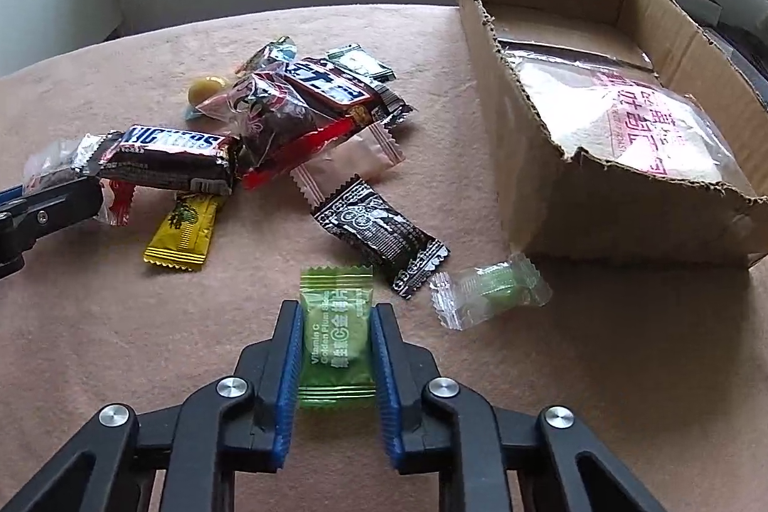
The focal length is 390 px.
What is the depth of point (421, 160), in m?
0.178
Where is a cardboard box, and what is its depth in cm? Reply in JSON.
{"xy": [518, 121], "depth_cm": 11.3}
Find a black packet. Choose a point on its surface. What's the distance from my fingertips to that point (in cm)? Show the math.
Where the fingertips would meet: pixel (334, 322), depth: about 12.9 cm
Black packet: pixel (380, 234), depth: about 14.5 cm
Ahead = object depth - fingertip depth = 14.5 - 12.9 = 1.6 cm
Right of the fingertips: about 1.8 cm
Down from the fingertips: about -2.9 cm
Distance = sqrt(ahead^2 + right^2 + down^2) = sqrt(1.6^2 + 1.8^2 + (-2.9)^2) = 3.8 cm
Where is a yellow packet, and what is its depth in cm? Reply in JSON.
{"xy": [182, 234], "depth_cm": 15.9}
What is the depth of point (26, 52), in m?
0.472
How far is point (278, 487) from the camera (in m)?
0.100
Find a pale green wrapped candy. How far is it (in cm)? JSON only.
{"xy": [493, 293], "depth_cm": 12.7}
